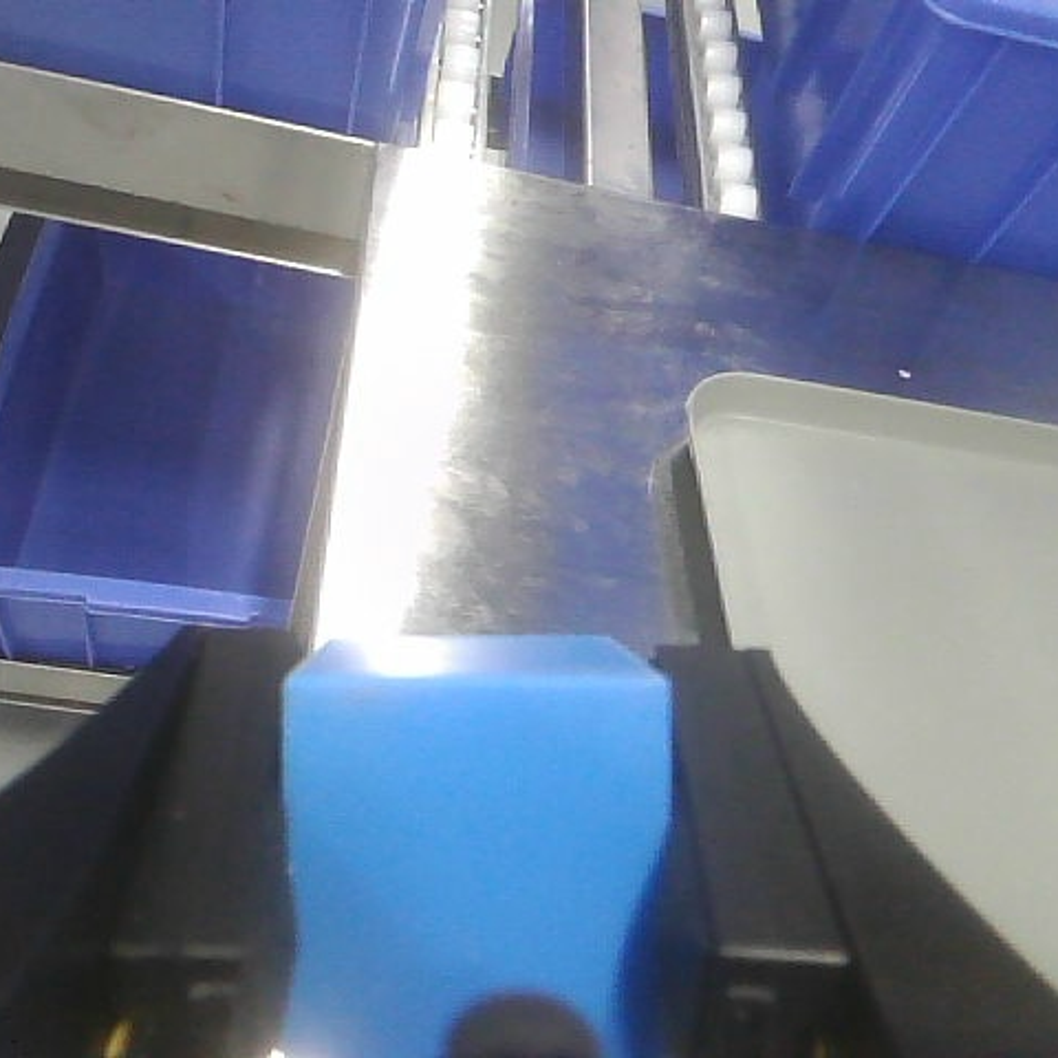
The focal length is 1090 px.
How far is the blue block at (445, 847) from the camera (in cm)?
9.4
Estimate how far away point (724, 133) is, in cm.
62.0
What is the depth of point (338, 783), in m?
0.09
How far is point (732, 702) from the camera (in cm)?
10.6
